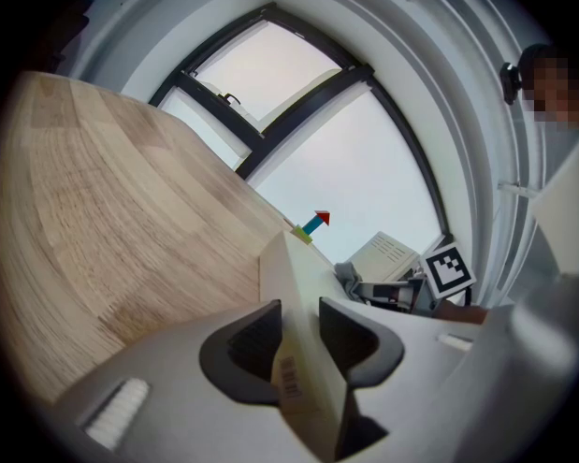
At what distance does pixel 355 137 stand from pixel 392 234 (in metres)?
0.779

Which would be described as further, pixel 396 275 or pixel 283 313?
pixel 396 275

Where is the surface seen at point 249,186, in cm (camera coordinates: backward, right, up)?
(-48.9, -14.6, 16.3)

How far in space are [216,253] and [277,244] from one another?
3.14 inches

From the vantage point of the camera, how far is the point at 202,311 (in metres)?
0.091

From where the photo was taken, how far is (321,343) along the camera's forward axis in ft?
0.309

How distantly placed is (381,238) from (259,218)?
0.507 meters

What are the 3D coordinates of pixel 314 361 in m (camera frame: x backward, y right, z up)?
(-0.080, 0.018, -0.095)

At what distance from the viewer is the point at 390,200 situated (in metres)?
0.883

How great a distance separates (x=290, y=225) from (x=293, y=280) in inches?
16.20

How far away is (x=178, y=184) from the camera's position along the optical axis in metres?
0.170

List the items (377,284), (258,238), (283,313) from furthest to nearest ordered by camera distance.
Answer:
1. (258,238)
2. (377,284)
3. (283,313)

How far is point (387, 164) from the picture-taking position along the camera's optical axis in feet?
2.625

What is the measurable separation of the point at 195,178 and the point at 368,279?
575 millimetres

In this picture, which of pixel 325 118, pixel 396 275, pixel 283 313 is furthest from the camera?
pixel 325 118

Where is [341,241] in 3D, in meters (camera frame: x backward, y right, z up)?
(-0.971, 0.377, -0.074)

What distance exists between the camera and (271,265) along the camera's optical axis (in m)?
0.171

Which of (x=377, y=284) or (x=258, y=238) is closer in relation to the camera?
(x=377, y=284)

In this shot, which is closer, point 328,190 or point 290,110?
point 290,110

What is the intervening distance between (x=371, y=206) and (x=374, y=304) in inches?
34.33

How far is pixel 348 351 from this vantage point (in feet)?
0.224

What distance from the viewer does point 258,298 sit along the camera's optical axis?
151 millimetres

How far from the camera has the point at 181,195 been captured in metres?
0.164
